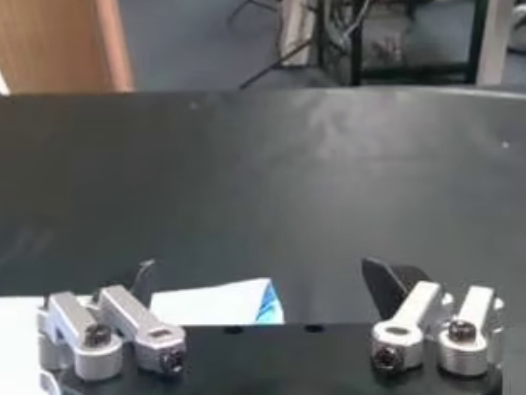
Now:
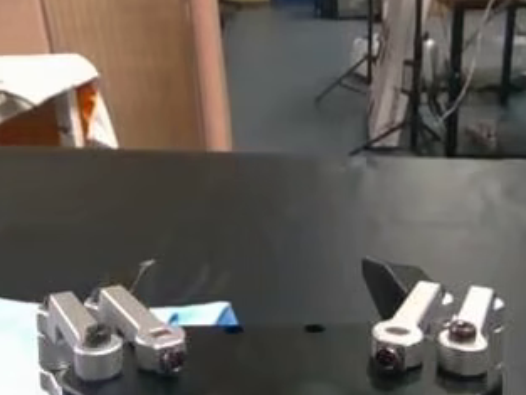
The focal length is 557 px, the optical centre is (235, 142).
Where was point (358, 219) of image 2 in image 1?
[196, 162]
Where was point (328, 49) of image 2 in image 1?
out of view
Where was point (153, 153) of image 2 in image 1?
[0, 99]
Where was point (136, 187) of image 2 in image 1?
out of view
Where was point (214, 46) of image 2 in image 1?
out of view
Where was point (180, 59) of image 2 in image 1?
out of view
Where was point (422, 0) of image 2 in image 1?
out of view
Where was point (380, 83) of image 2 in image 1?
out of view
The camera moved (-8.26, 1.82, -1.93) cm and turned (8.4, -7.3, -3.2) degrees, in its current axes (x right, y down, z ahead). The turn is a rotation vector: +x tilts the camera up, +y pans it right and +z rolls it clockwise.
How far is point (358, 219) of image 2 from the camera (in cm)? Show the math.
Match in image 1: (196, 162)
Lens distortion: small
Without the rotation = (196, 162) rotated by (-8.4, 7.3, 3.2) degrees = (264, 245)
Parallax in x = 264 - 358 = -94 px
Pixels from centre = 264 - 235 = 29 px
Depth = (focal length * move right - pixels from centre * move ahead) / parallax = (557 * (-8.26) - 29 * (-1.93)) / (-94) = (-4600.82 - (-55.97)) / (-94) = -4544.85 / (-94) = 48.3 cm
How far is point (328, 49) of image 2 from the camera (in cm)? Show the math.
Match in image 1: out of view, so can't triangulate
Estimated depth ~ 476.4 cm
